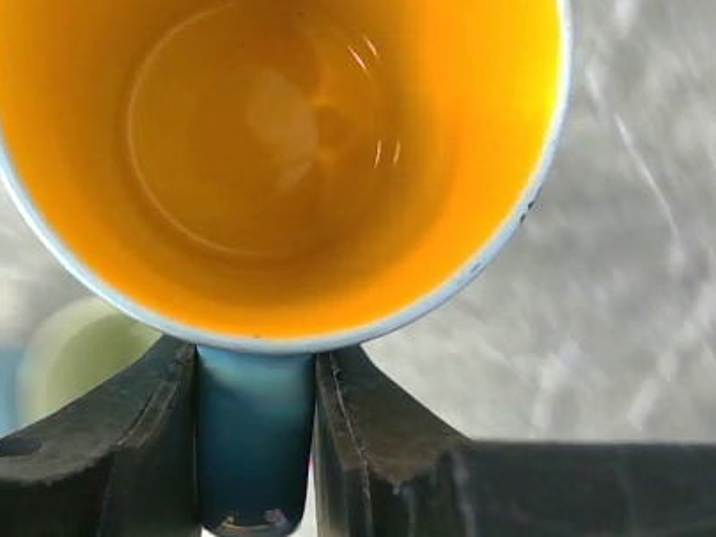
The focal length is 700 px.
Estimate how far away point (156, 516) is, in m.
0.085
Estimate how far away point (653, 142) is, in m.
0.368
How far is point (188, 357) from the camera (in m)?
0.111
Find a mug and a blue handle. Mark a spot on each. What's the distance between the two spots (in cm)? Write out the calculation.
Mug: at (270, 43), depth ≈ 15.7 cm
Blue handle: at (256, 397), depth ≈ 11.7 cm
Difference across the image ≈ 7.1 cm
Depth difference = 15.7 - 11.7 = 4.0 cm
Total distance = √(difference across the image² + depth difference²) = √(7.1² + 4.0²) = 8.1 cm
